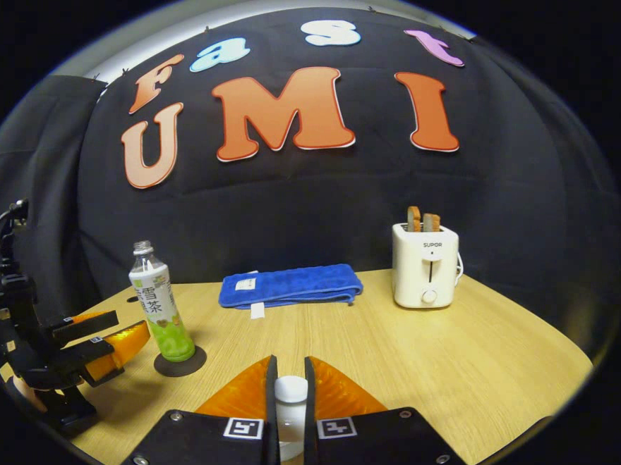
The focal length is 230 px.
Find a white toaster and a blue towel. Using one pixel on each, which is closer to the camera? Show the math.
White toaster: at (428, 266), depth ≈ 37.5 cm
Blue towel: at (322, 282), depth ≈ 57.3 cm
Depths: 37.5 < 57.3
Closer to the camera: white toaster
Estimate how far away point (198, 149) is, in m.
0.59
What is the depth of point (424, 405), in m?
0.17
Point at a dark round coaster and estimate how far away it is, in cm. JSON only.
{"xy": [171, 368], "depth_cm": 29.8}
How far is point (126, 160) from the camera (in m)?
0.61
